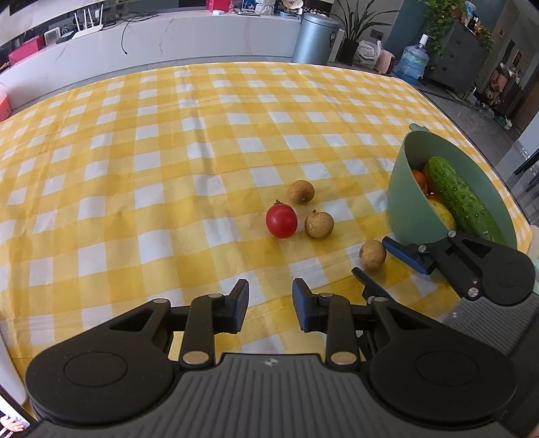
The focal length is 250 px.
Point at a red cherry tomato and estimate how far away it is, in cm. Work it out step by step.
Pixel: (281, 219)
Endpoints: (269, 208), (294, 232)
Apparent span = √((294 − 269)² + (232 − 208)²) = 35 px
Actual span ≈ 3.1 cm
Depth = focal length × actual span ÷ apparent span = 250 × 3.1 ÷ 35 = 22.1 cm
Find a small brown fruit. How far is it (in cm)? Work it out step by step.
Pixel: (319, 222)
Endpoints: (304, 221), (333, 228)
Apparent span = √((333 − 304)² + (228 − 221)²) = 30 px
Actual span ≈ 2.8 cm
Depth = focal length × actual span ÷ apparent span = 250 × 2.8 ÷ 30 = 23.3 cm
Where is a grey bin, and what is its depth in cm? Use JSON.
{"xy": [319, 31], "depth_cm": 121.3}
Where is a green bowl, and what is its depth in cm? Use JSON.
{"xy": [414, 221], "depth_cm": 20.4}
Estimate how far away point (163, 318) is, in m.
0.08
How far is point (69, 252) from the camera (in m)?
0.18
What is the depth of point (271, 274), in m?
0.21
